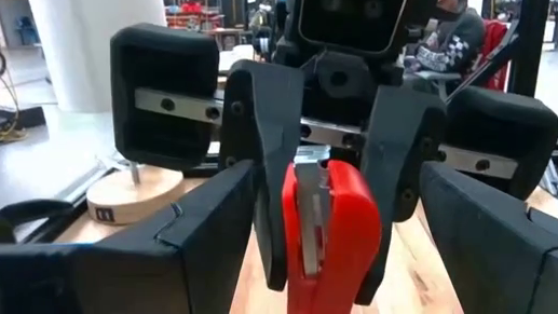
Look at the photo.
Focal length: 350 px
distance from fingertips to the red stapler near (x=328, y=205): 3 centimeters
